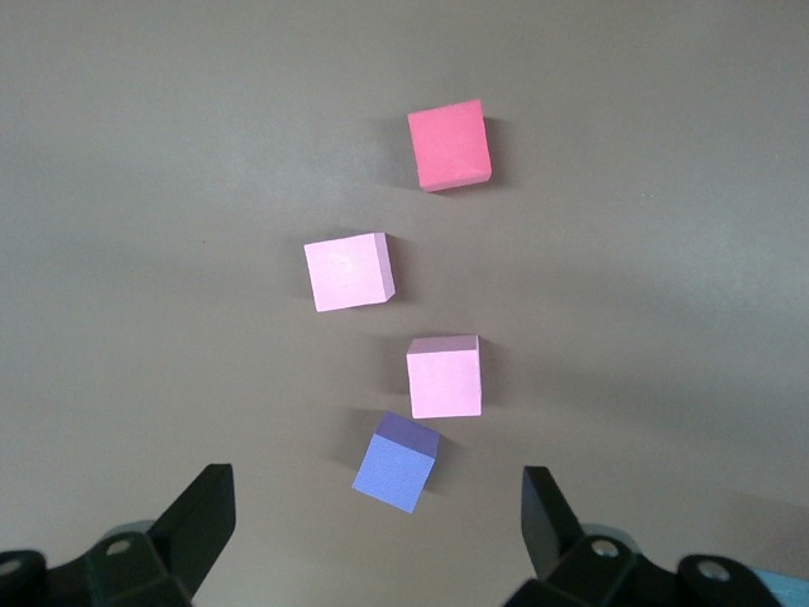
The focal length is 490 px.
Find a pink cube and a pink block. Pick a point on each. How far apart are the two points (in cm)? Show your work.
Pink cube: pixel (443, 363), depth ≈ 42.8 cm
Pink block: pixel (450, 146), depth ≈ 39.7 cm
Difference in the image plane ≈ 18.0 cm
Depth difference = 42.8 − 39.7 = 3.1 cm
Total distance = √(difference in the image plane² + depth difference²) = √(18.0² + 3.1²) = 18.3 cm
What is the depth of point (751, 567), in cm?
48.7
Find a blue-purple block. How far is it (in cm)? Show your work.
Pixel: (402, 449)
Edge pixels: (368, 448), (428, 474)
Apparent size = √((428 − 368)² + (474 − 448)²) = 65 px
Real size ≈ 5.9 cm
Depth = focal length × real size / apparent size = 490 × 5.9 / 65 = 44.5 cm
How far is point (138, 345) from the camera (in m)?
0.526
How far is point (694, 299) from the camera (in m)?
0.449
